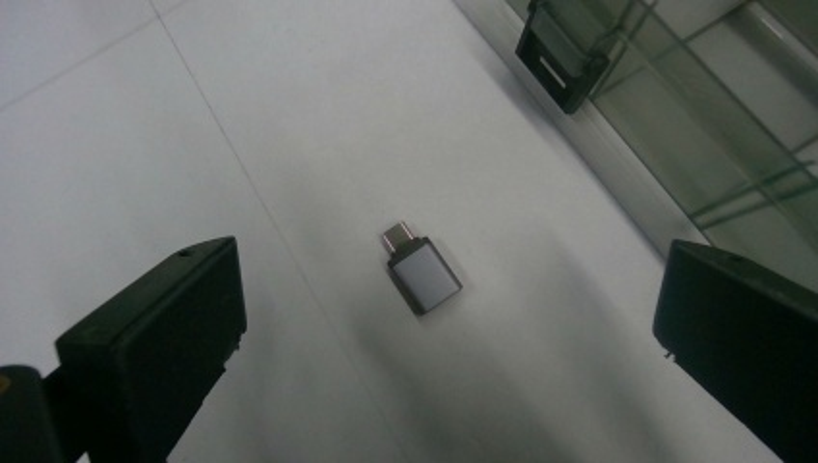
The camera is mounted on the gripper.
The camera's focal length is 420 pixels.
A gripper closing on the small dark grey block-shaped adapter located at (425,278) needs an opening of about 1.4 cm.
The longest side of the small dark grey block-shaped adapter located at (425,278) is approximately 2.7 cm.
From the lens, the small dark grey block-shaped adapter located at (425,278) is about 11.9 cm away.
